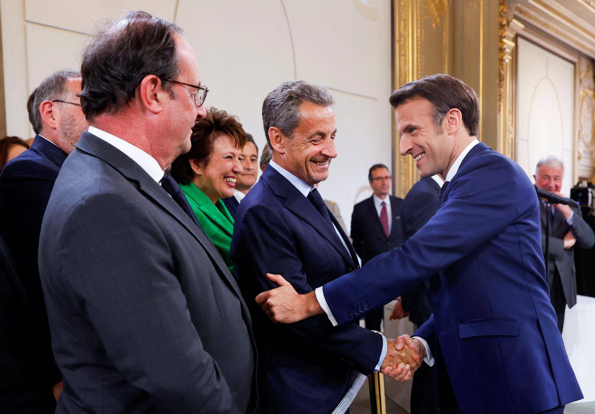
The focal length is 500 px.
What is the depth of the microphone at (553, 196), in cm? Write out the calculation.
Opposite edges: (535, 191), (579, 207)
True size across the view ≈ 27.7 cm
Size in the image = √((579 - 535)² + (207 - 191)²) = 47 px
Distance from the camera = focal length · true size / size in the image = 500 · 27.7 / 47 = 294.7 cm
